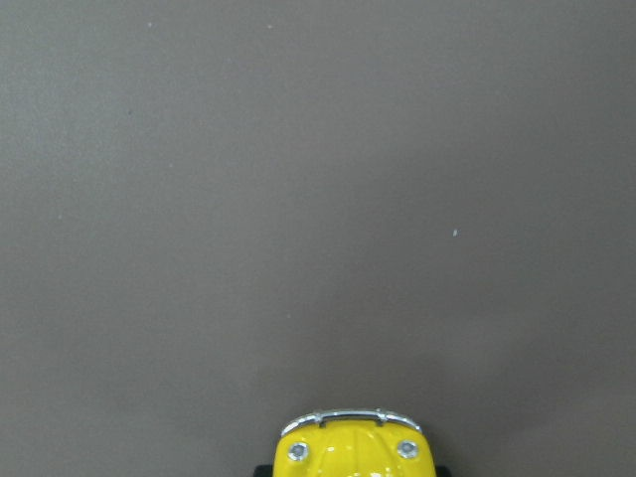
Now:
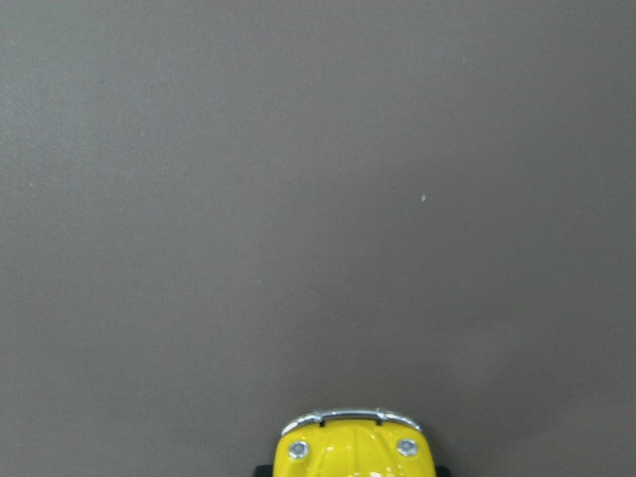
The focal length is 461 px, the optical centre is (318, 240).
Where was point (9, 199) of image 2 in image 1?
[38, 230]
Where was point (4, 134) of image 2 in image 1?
[32, 165]
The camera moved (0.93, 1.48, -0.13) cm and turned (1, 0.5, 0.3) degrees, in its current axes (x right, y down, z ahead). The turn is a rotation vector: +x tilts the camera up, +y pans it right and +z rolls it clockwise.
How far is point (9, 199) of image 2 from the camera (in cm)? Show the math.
Match in image 1: (38, 230)
Lens distortion: small
Without the rotation = (38, 230) rotated by (-1, -0.5, -0.3) degrees = (32, 239)
Shift in y = 239 - 199 = 40 px
Pixels from centre = 239 - 240 = -1 px
Depth = (focal length × move down - pixels from centre × move ahead) / shift = (461 × 1.48 - (-1) × (-0.13)) / 40 = (682.28 - 0.13) / 40 = 682.15 / 40 = 17.1 cm
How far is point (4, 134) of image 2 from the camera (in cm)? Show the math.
Match in image 1: (32, 165)
Lens distortion: small
Without the rotation = (32, 165) rotated by (-1, -0.5, -0.3) degrees = (27, 174)
Shift in y = 174 - 134 = 40 px
Pixels from centre = 174 - 240 = -66 px
Depth = (focal length × move down - pixels from centre × move ahead) / shift = (461 × 1.48 - (-66) × (-0.13)) / 40 = (682.28 - 8.58) / 40 = 673.7 / 40 = 16.8 cm
